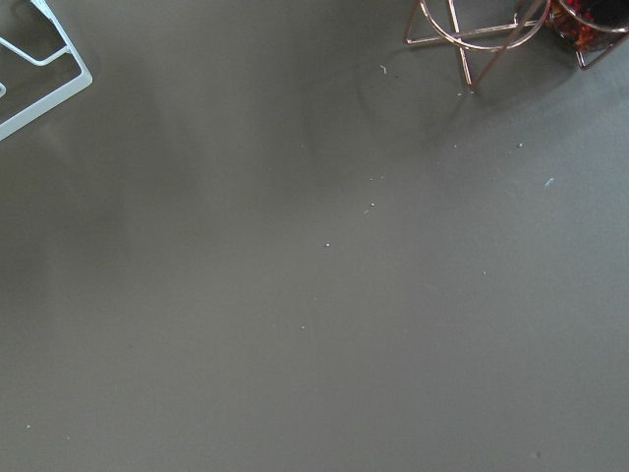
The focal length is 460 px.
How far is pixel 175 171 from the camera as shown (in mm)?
349

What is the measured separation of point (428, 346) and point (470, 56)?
0.224 m

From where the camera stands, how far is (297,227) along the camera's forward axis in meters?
0.342

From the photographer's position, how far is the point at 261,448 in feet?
1.060

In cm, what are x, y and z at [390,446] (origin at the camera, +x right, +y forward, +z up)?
(5.3, 32.2, -14.7)

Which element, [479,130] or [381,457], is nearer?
[381,457]

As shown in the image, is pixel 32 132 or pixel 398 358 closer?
pixel 398 358

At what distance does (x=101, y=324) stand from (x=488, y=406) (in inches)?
11.28

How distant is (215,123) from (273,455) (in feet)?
0.816

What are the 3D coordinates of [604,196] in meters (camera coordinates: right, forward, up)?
(0.217, 0.341, 0.032)

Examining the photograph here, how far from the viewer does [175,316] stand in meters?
0.335

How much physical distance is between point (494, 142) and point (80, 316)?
1.104ft

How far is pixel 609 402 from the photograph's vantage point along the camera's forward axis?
1.065 feet

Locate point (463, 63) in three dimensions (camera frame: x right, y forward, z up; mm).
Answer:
(115, 353, 136)

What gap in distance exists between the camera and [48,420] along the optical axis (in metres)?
0.329

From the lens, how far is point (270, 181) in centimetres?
34.7

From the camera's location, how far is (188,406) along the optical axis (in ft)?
1.074

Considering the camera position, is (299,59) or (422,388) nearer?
(422,388)

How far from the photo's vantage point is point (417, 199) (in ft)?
1.127

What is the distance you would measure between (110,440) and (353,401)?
176 mm

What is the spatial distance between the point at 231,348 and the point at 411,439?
143mm
